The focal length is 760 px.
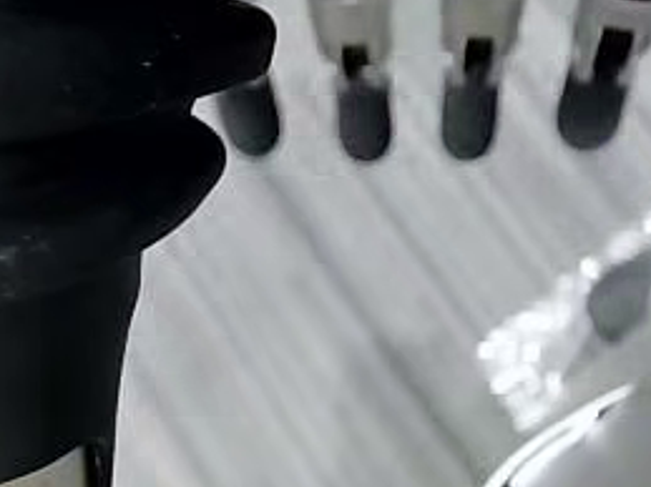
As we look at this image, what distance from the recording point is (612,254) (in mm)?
577

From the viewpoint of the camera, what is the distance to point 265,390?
68.0 centimetres

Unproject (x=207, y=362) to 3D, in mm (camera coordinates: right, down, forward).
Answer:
(-107, 109, 701)

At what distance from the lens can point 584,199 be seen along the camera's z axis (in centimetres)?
58.4

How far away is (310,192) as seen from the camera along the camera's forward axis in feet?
2.190

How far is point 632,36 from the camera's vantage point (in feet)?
0.515

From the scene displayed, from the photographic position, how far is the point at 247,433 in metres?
0.685

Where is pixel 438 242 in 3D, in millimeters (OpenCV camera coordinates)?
(95, -1, 625)

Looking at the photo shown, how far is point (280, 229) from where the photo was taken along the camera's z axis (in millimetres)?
677

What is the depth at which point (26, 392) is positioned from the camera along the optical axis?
62mm

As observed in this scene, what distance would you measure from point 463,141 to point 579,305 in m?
0.405

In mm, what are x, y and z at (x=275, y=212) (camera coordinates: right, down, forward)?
(-44, -28, 679)

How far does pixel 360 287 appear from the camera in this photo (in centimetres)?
64.9

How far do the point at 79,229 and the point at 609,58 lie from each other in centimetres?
14.4

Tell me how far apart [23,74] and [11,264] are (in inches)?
0.52

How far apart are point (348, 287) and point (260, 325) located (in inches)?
3.54
